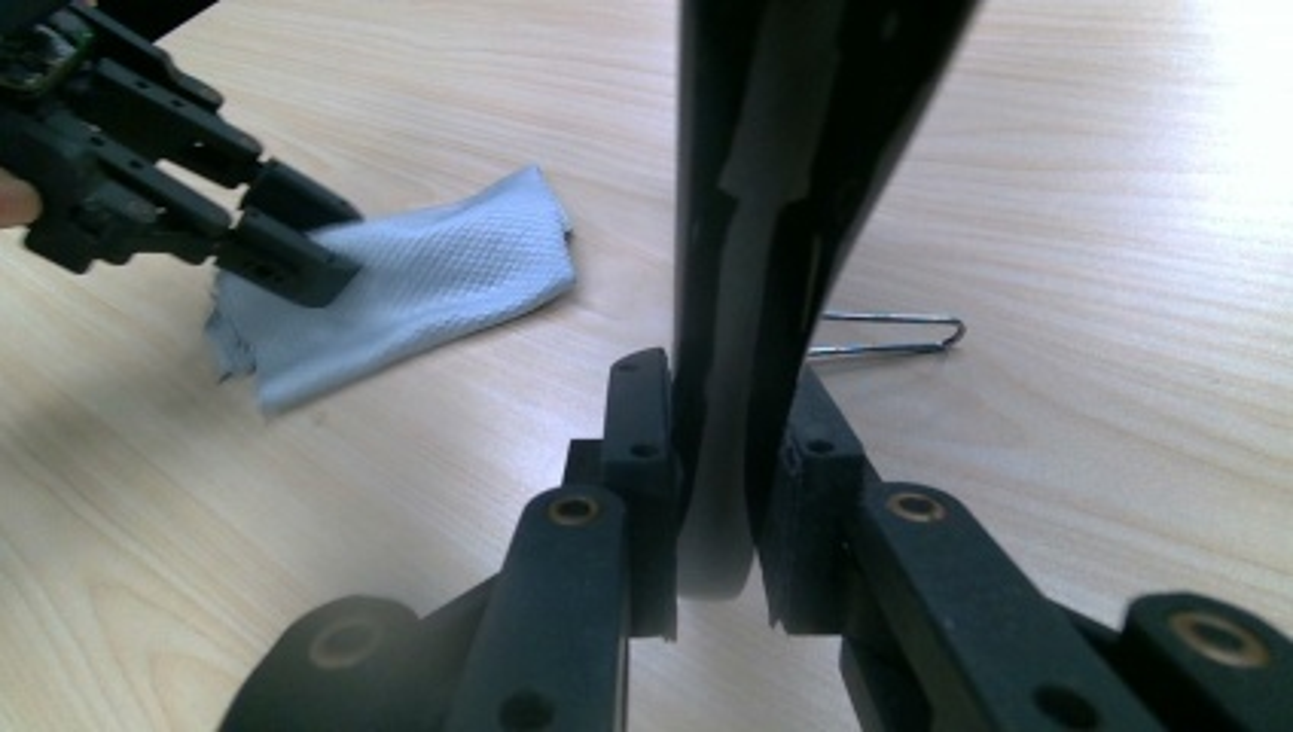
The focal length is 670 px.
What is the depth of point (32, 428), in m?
0.26
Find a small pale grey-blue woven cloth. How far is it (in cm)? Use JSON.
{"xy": [465, 260], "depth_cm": 24.0}
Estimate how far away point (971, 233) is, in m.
0.22
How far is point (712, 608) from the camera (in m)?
0.17
